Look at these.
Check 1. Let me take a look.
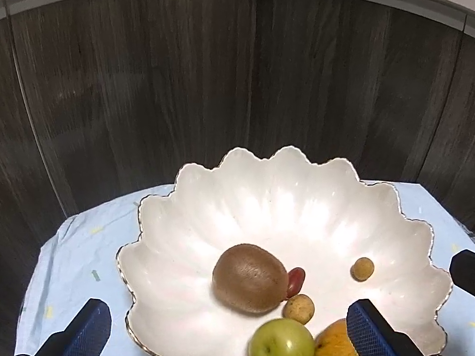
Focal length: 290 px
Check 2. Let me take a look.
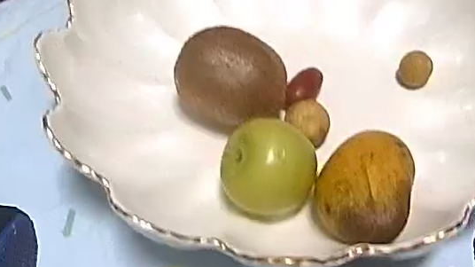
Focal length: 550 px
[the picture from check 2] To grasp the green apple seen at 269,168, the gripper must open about 0.047 m.
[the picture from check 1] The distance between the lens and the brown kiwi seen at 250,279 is 0.224 m.
